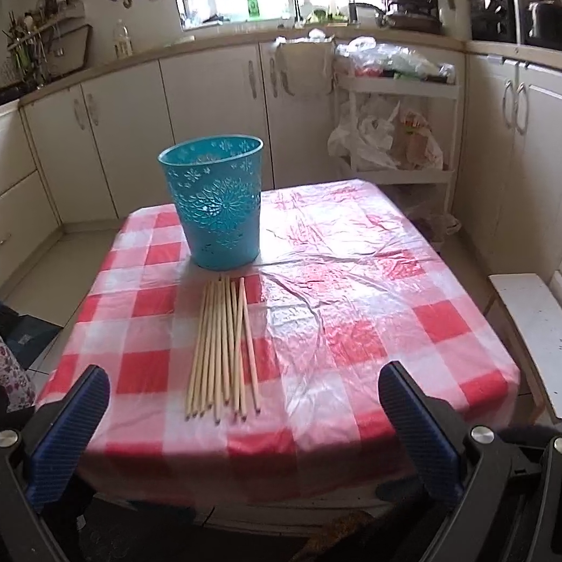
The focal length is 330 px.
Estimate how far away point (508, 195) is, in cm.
72.4
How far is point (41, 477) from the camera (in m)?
0.062
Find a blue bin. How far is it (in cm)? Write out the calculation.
Location: (215, 208)
Opposite edges: (177, 214), (261, 191)
Apparent size = sqrt((261 - 177)^2 + (214 - 191)^2) = 87 px
Actual size: about 11.2 cm
Depth = focal length * actual size / apparent size = 330 * 11.2 / 87 = 42.5 cm
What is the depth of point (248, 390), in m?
0.298
